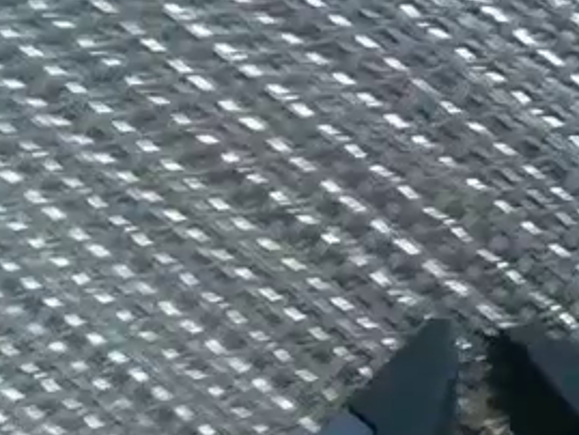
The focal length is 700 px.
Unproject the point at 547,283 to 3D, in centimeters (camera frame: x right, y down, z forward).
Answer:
(4.1, 1.0, 10.5)

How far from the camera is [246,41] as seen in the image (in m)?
0.118

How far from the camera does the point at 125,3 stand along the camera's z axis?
0.410 ft

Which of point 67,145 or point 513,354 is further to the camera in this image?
point 67,145

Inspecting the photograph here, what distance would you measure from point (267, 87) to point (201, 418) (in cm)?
6.0

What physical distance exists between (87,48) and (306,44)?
1.54 inches

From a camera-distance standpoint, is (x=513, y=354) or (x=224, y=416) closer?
(x=513, y=354)

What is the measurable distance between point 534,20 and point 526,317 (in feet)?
0.153

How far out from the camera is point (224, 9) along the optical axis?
11.9 cm

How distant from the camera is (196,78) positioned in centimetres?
12.1

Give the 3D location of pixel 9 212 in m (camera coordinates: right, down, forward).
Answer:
(-0.049, -0.001, 0.138)

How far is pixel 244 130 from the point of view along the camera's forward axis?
0.393 ft

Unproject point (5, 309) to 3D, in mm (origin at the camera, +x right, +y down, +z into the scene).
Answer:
(-52, 17, 141)

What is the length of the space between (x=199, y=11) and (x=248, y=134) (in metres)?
0.022

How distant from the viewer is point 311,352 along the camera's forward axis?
119mm

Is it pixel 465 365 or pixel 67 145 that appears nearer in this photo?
pixel 465 365

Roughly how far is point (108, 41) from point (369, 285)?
60 millimetres

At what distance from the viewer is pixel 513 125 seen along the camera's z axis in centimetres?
10.4

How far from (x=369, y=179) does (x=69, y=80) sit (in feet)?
0.181

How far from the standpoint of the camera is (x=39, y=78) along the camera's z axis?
0.432 ft

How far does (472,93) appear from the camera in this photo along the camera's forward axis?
106 millimetres
